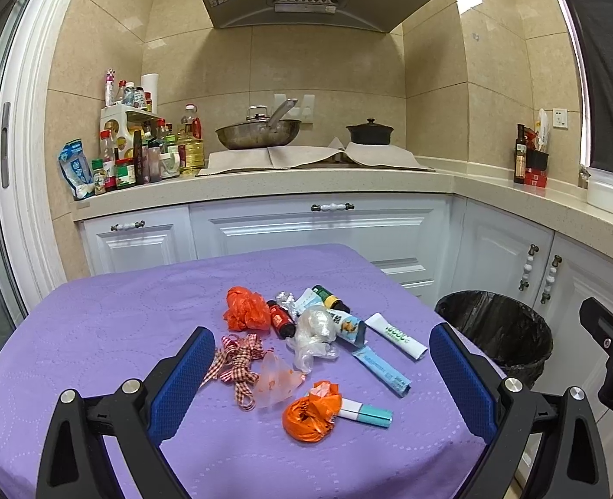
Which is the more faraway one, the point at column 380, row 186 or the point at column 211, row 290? The point at column 380, row 186.
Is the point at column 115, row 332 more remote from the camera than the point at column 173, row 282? No.
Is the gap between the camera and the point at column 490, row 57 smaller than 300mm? No.
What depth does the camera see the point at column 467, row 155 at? About 806mm.
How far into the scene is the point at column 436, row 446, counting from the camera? About 166mm.
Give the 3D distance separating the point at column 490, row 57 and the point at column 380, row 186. About 796mm.
